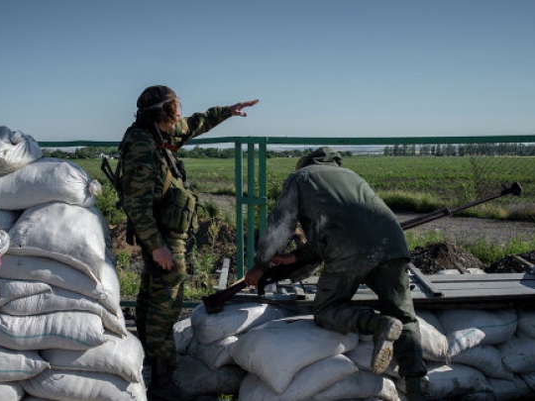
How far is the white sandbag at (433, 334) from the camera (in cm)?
367.8
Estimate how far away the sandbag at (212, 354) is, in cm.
381.2
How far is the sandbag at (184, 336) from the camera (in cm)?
420.3
